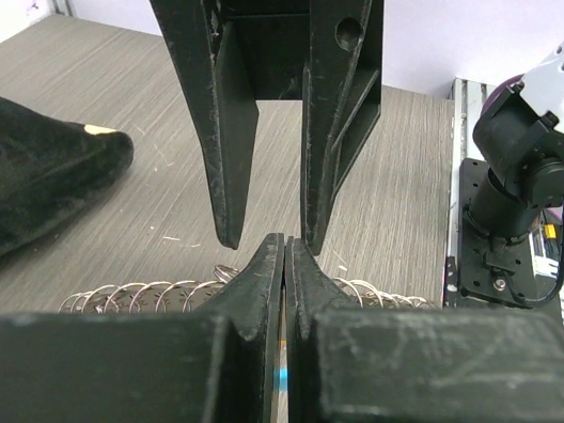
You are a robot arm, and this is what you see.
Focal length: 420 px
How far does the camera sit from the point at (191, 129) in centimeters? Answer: 54 centimeters
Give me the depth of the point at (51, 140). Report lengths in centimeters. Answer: 37 centimeters
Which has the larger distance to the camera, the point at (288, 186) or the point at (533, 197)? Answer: The point at (288, 186)
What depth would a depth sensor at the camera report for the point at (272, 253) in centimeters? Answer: 12 centimeters
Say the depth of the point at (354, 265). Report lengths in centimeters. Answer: 41 centimeters
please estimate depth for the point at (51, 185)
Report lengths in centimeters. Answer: 38 centimeters
